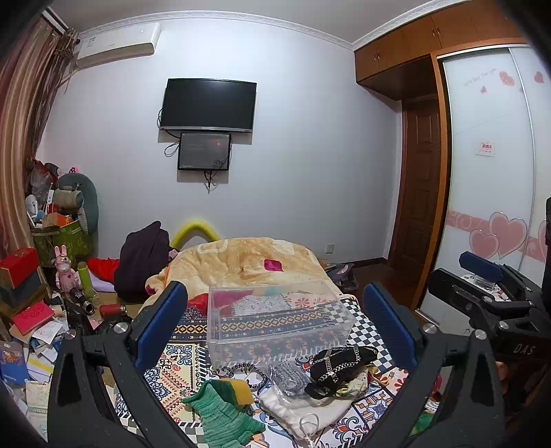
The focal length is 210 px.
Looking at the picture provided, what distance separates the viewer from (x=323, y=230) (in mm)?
2036

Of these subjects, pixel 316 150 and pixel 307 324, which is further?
pixel 316 150

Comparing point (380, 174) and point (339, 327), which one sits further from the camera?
point (380, 174)

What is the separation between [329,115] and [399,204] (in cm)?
128.4

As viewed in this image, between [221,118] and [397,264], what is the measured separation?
2362mm

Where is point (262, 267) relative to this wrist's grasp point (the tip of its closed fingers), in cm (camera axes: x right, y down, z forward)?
(-5.9, 16.4, 78.7)

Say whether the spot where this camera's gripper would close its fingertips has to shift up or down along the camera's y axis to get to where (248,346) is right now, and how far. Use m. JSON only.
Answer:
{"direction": "down", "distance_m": 0.156}

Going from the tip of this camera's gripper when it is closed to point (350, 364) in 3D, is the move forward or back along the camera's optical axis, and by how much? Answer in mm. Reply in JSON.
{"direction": "forward", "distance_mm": 111}

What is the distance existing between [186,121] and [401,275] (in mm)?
2628

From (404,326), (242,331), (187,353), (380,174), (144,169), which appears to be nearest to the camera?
(404,326)

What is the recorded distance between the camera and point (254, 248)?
3.263 feet

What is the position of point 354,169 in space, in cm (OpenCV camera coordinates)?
(79.9, -54.2, 199.3)

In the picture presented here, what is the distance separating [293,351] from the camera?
315mm

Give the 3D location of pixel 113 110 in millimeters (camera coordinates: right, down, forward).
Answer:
(-1335, -924, 1174)

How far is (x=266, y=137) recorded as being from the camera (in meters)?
1.654

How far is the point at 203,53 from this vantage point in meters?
1.293

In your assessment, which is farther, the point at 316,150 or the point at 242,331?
the point at 316,150

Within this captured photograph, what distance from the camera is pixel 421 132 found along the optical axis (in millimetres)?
1736

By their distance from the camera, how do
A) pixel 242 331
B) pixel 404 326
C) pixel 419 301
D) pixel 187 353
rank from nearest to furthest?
pixel 404 326, pixel 187 353, pixel 242 331, pixel 419 301

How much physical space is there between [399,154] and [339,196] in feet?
3.312

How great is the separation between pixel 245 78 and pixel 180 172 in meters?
0.957

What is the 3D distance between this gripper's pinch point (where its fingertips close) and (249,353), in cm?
24.3

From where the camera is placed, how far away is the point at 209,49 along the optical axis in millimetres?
1299

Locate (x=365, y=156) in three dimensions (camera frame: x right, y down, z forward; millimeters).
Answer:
(942, -687, 2004)

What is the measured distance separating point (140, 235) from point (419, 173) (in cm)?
248.5

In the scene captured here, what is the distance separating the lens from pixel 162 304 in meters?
0.083

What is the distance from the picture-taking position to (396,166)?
2164mm
